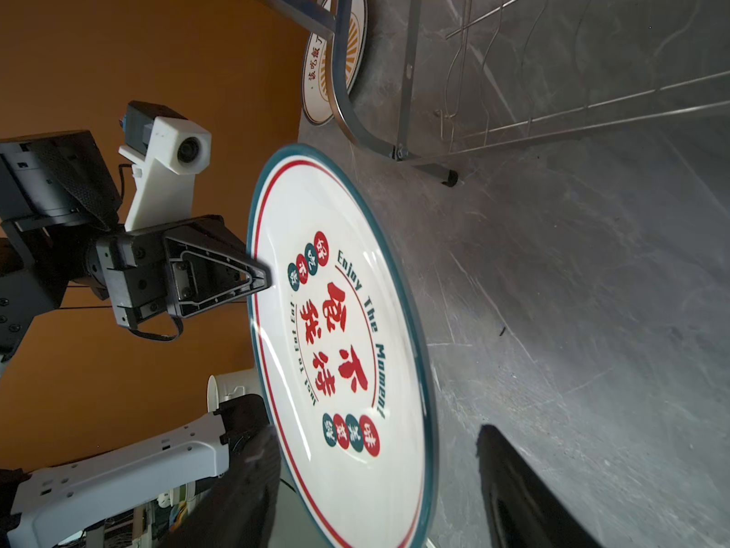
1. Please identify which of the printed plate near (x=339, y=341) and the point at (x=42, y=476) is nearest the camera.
The printed plate near (x=339, y=341).
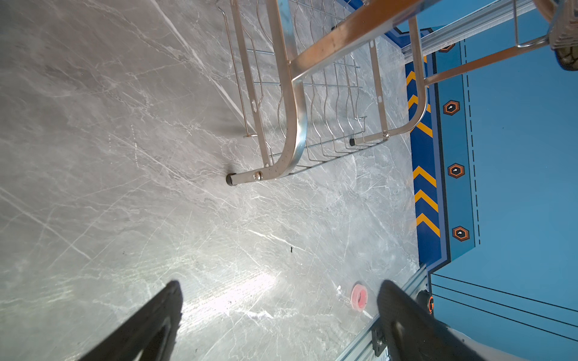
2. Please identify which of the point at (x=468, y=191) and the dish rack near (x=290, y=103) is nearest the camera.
The dish rack near (x=290, y=103).
